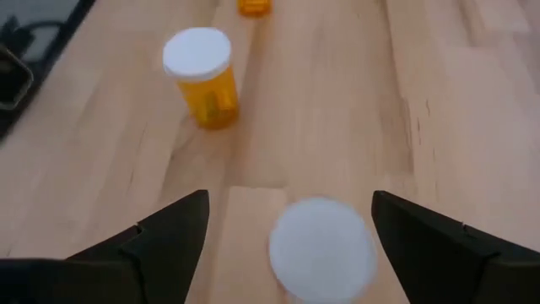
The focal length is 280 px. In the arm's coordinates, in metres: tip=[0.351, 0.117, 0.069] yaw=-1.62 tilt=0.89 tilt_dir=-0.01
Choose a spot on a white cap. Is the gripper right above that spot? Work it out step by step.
White cap: at (197, 49)
Where the gripper would land: (293, 210)
Offset right in the picture ≈ -0.055 m
Offset up in the picture ≈ 0.105 m
Picture right, in the arm's axes = (cos(yaw), sin(yaw)) = (cos(-1.62), sin(-1.62)) = (-0.049, -0.999)
Picture up, in the arm's axes = (-sin(yaw), cos(yaw)) = (0.999, -0.049)
Move = offset right × picture right + offset up × picture up = -0.055 × (-0.049, -0.999) + 0.105 × (0.999, -0.049) = (0.108, 0.050) m
Goal = tip + move = (0.351, 0.117) + (0.108, 0.050) = (0.459, 0.167) m
Length of the move = √(0.108² + 0.050²) = 0.119 m
Lined up (within 0.02 m)? 0.119 ≥ 0.02, so no
